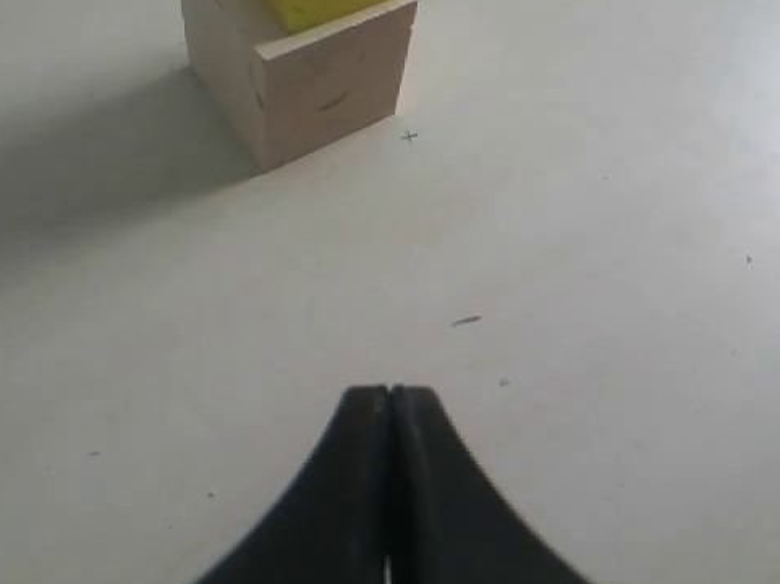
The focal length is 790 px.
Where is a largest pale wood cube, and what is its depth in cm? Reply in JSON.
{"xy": [300, 91], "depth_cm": 35.1}
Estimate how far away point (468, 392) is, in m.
0.34
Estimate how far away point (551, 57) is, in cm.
45.1
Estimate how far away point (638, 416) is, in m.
0.34
